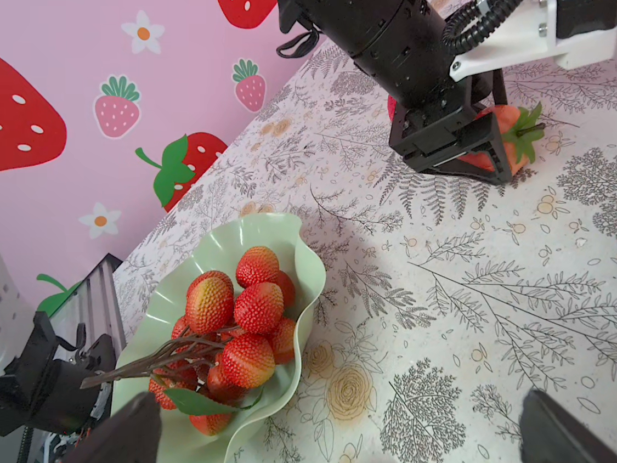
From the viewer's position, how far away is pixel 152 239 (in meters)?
0.657

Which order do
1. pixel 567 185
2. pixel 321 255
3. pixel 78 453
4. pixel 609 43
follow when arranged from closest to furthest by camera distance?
pixel 78 453
pixel 609 43
pixel 567 185
pixel 321 255

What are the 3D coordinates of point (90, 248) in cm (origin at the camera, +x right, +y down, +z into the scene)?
(-39.1, 2.5, 71.2)

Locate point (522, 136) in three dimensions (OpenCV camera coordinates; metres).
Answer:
(0.160, -0.067, 0.256)

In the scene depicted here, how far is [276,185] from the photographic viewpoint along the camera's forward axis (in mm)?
519

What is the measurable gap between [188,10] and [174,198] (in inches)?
12.67

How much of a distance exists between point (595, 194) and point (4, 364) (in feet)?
1.646

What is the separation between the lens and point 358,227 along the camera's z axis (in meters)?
0.377

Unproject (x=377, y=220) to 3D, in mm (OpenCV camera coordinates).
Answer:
(70, -12, 366)

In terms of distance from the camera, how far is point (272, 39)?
723 mm

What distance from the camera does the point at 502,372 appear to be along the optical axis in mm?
230

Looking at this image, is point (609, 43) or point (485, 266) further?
point (485, 266)

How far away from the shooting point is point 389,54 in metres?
0.216

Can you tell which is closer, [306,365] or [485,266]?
[485,266]

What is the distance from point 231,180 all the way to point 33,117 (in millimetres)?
314

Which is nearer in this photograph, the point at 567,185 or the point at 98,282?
the point at 567,185

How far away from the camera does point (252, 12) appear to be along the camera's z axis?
2.256 ft

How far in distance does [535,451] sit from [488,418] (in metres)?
0.158

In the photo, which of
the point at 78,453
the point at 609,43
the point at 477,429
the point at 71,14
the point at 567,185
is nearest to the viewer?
the point at 78,453

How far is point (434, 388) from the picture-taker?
0.826 feet

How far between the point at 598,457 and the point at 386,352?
0.733ft

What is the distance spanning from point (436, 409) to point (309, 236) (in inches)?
8.60

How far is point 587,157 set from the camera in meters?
0.266
